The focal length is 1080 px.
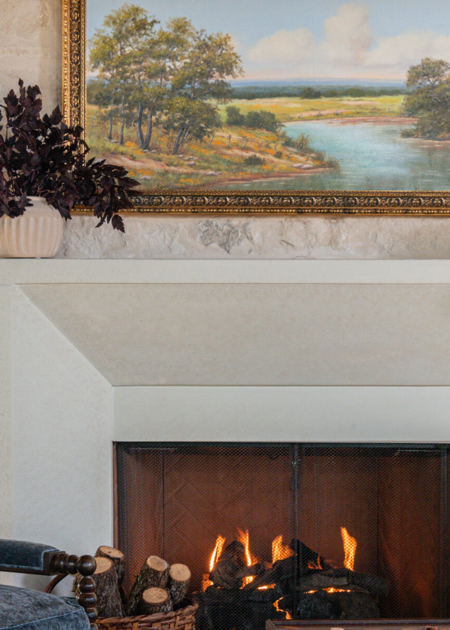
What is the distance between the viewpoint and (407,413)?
3.47 metres

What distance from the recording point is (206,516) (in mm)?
3508

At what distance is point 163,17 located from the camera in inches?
136

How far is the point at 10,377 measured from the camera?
3.23m

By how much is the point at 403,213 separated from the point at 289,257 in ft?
1.26

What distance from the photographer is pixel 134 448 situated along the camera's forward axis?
11.3 feet

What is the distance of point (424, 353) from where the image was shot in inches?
134

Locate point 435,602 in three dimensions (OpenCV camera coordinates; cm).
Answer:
(67, 92, 352)

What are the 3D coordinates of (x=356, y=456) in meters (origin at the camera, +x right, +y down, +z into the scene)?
(0.42, 0.45, 3.52)

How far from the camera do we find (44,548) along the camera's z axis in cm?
266

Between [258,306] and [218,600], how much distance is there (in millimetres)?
958

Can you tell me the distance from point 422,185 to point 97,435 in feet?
4.25

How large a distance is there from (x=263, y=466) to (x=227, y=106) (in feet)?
3.79

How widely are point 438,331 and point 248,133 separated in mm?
858

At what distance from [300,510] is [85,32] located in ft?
5.48

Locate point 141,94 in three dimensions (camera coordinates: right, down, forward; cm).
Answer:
(-27, -70, 347)

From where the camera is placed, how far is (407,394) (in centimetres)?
347

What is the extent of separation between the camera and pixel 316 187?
350 cm
